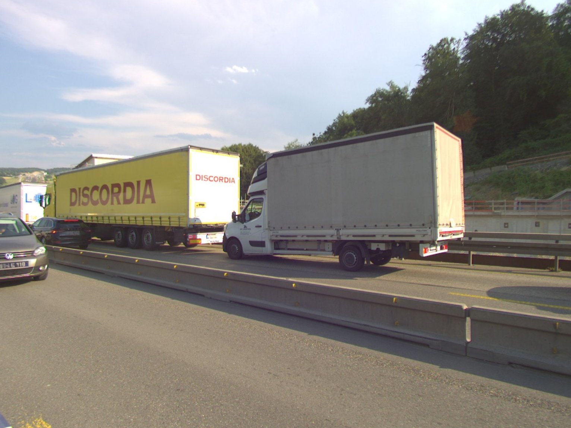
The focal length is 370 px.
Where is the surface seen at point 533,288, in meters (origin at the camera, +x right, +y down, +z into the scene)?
(5.01, 1.45, 7.77)

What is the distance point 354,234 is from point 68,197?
1811 centimetres

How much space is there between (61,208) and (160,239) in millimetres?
10073

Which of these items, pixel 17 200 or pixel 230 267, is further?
pixel 17 200

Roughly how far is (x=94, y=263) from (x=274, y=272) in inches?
187

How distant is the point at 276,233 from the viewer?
36.2 ft

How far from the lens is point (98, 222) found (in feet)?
59.6

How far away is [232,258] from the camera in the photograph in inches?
488

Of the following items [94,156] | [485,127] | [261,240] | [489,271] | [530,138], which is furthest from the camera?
[485,127]

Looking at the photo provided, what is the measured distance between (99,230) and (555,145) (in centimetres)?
6590

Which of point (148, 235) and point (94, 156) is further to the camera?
point (94, 156)

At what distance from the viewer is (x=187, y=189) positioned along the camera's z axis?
13293mm

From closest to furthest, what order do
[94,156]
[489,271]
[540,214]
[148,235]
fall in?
[489,271] < [148,235] < [540,214] < [94,156]

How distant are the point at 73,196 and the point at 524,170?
5222 cm

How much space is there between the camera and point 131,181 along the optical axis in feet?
52.6

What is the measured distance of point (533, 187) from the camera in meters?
45.5

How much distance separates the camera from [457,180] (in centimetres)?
980

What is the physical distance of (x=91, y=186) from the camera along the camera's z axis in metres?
18.8

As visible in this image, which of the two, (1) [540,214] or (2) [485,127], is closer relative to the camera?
(1) [540,214]

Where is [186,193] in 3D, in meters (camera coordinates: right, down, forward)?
(-3.67, -0.75, 13.51)

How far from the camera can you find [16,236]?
336 inches

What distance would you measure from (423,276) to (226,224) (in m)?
6.55

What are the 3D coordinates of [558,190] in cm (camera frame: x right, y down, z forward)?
(3012, -253, 4263)
